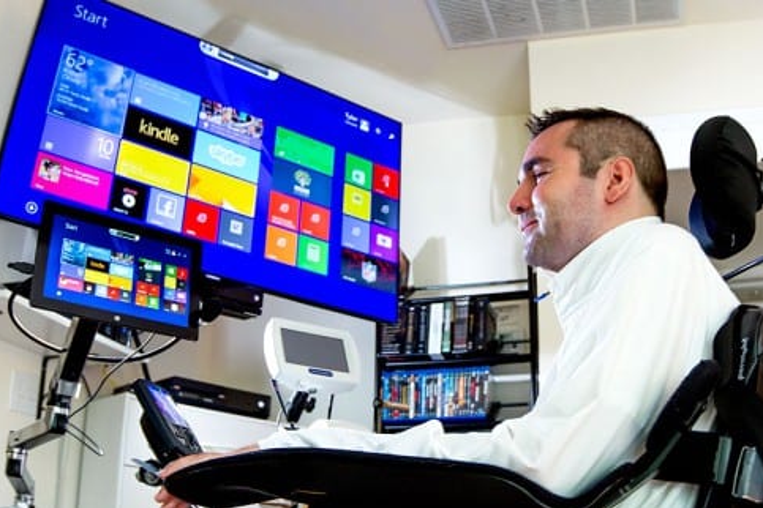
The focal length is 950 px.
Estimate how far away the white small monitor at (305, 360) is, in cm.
277.5
